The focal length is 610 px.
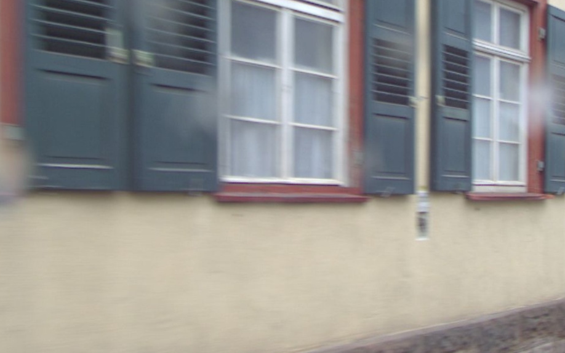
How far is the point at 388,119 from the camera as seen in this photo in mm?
3863

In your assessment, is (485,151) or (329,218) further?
(485,151)

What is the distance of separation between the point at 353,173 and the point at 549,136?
7.18 feet

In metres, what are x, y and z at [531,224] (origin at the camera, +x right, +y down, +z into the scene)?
(2.06, 0.39, 4.99)

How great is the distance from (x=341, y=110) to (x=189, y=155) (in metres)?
1.24

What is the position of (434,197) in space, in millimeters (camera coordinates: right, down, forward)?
(1056, 143, 4197)

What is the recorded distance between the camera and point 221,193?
3.14 m

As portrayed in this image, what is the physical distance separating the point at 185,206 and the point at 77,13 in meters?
0.98

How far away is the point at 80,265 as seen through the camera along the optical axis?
270 cm

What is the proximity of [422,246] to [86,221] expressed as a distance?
2.30 m

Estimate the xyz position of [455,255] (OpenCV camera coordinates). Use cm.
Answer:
(125, 55, 436)

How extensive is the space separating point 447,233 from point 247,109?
1.77 metres

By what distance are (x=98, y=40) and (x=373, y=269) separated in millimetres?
2102

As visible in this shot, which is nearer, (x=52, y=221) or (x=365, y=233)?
(x=52, y=221)

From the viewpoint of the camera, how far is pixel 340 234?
144 inches

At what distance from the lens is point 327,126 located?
3.78 m

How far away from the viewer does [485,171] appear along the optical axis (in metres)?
4.88

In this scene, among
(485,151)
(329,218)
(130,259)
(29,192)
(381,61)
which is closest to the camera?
(29,192)

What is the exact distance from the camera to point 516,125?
516 centimetres

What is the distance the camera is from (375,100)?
3797 mm

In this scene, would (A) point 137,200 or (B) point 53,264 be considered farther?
(A) point 137,200

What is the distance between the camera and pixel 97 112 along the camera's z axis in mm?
2706

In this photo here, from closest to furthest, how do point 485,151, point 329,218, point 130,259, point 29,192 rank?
point 29,192
point 130,259
point 329,218
point 485,151
